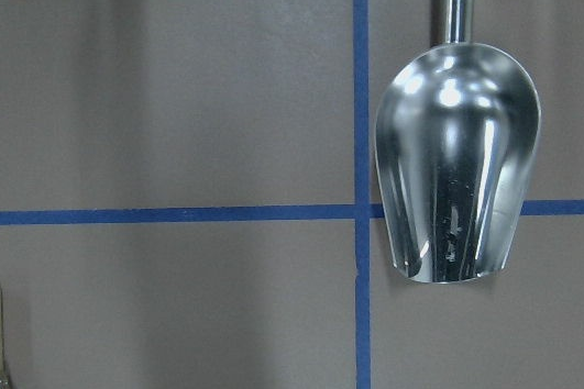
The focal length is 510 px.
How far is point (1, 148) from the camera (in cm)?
36.9
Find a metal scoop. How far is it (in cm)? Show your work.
Pixel: (456, 122)
Edge pixels: (377, 136), (536, 142)
Span in pixels = sqrt((536 - 377)^2 + (142 - 136)^2) = 159 px
Actual span ≈ 10.0 cm
Distance from the camera = focal length * actual span / span in pixels = 510 * 10.0 / 159 = 32.1 cm
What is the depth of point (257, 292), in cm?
36.0
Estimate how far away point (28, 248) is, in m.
0.370
